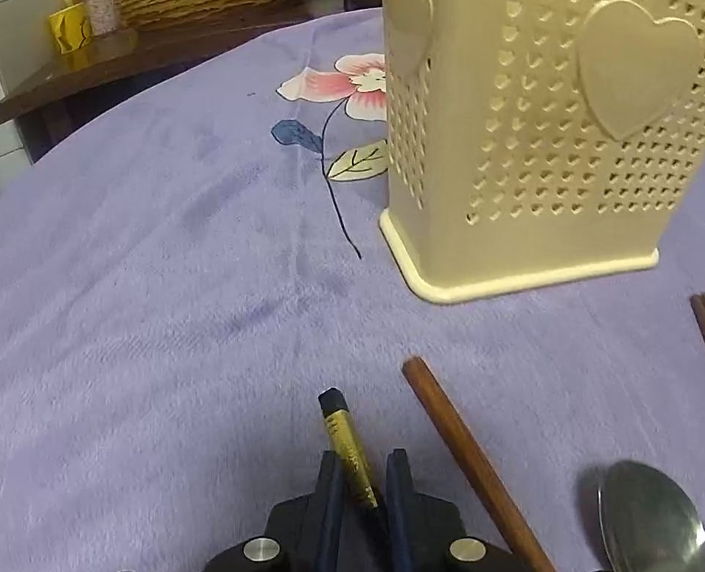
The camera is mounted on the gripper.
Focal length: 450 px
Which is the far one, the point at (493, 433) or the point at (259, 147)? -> the point at (259, 147)
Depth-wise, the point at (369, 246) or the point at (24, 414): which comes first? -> the point at (24, 414)
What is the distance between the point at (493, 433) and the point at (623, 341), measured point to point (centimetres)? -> 7.2 centimetres
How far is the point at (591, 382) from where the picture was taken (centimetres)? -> 14.2 centimetres
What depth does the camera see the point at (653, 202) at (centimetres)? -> 15.7 centimetres
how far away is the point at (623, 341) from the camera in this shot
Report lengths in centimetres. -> 15.4 centimetres
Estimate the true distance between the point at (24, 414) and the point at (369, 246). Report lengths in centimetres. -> 15.7 centimetres
